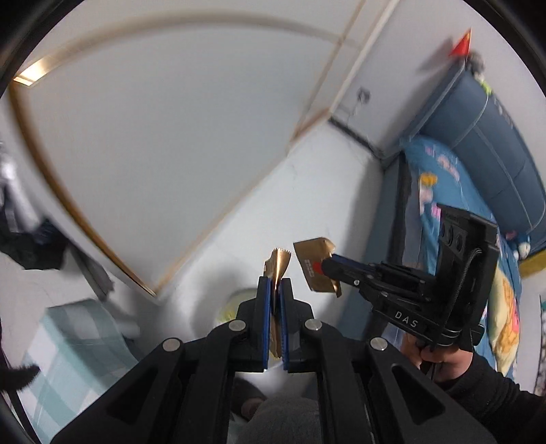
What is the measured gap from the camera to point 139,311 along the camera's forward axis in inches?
21.39

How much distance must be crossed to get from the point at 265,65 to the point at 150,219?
1.047 ft

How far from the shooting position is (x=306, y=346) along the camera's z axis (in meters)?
0.07

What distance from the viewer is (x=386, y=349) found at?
57 mm

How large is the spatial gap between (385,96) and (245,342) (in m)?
1.51

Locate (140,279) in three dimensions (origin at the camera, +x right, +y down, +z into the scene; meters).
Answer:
(-0.274, 0.096, 0.367)

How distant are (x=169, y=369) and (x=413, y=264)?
0.59 metres

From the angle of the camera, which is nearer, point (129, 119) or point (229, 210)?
point (129, 119)

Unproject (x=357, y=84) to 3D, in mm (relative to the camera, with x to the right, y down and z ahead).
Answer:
(560, -971, 1038)

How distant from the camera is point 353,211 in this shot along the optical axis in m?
1.02

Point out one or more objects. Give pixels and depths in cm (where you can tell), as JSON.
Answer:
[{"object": "pale round bin", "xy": [232, 303]}, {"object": "blue cartoon sheet", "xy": [440, 191], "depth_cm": 53.5}, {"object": "blue-checked cloth", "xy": [75, 345]}, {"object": "crumpled gold foil wrapper", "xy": [278, 264]}]

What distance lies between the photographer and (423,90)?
814 millimetres

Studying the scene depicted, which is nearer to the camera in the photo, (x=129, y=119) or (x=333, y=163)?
(x=129, y=119)

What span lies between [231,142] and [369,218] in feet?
2.89

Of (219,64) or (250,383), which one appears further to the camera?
(250,383)

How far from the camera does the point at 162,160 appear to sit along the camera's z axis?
0.24m

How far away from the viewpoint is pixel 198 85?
0.20m

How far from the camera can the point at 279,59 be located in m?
0.29
